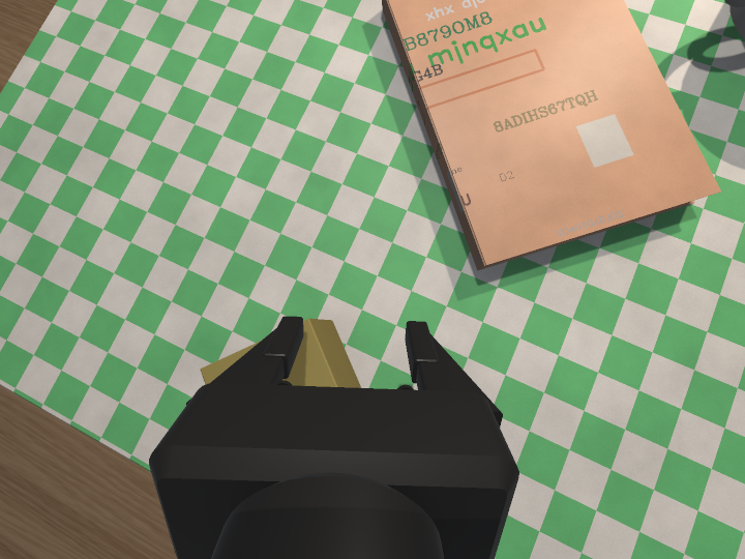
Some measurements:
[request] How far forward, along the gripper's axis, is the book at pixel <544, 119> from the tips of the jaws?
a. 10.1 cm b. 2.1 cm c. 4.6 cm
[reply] a
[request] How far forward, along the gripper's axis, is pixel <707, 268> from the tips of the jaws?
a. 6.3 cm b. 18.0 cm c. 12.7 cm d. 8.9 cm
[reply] a
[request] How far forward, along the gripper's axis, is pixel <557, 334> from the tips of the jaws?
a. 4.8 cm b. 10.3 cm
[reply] a
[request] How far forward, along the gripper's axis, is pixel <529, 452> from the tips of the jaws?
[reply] 1.4 cm
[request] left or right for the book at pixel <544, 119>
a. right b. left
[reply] a
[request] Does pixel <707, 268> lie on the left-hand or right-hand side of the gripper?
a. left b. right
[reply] b
